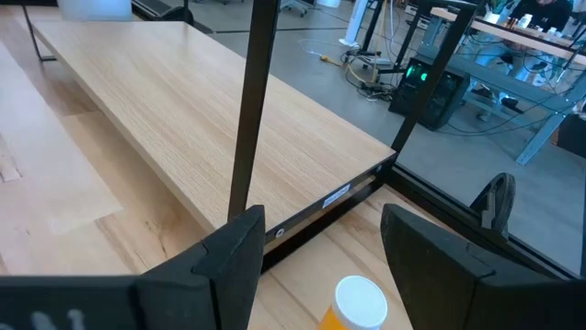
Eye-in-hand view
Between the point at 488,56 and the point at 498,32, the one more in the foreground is the point at 498,32.
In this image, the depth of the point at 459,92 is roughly 2.47 meters.
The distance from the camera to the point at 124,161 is 0.27 meters.
